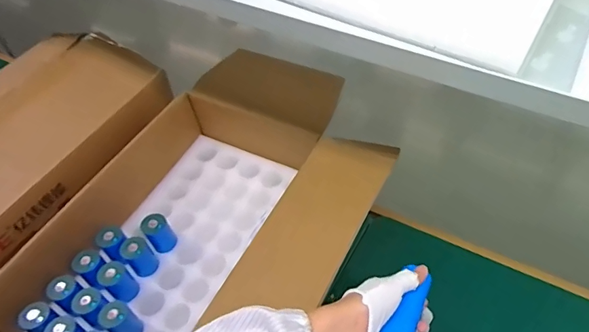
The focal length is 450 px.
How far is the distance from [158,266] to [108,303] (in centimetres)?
11.0

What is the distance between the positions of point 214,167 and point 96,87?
26.7 centimetres

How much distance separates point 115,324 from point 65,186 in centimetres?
27.6

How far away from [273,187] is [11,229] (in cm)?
41.5

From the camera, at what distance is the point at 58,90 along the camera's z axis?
0.85m

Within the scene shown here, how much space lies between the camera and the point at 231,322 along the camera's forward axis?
456 mm

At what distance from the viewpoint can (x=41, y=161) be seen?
2.965 ft

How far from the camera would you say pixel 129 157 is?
79.7 cm

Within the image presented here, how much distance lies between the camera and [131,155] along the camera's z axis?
799mm

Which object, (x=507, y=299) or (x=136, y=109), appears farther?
(x=136, y=109)

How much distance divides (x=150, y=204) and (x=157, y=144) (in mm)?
110

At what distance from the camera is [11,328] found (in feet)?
2.26

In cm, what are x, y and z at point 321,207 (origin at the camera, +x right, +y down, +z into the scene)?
(3.9, 5.8, 61.9)

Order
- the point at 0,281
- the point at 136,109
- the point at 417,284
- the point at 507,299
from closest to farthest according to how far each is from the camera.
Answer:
the point at 417,284, the point at 0,281, the point at 507,299, the point at 136,109

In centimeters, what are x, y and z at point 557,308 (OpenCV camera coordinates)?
(44.7, 24.2, 70.8)

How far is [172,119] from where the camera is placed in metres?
0.85

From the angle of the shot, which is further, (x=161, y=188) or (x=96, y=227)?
(x=161, y=188)

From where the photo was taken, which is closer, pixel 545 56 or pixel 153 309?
pixel 545 56

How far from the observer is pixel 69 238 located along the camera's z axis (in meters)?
0.74

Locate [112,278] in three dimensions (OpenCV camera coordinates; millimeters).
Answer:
(-267, 169, 690)

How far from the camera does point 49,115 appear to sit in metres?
0.87

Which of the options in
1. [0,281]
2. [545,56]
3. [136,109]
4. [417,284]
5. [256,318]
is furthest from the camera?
[136,109]

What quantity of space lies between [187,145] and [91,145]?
0.17 metres
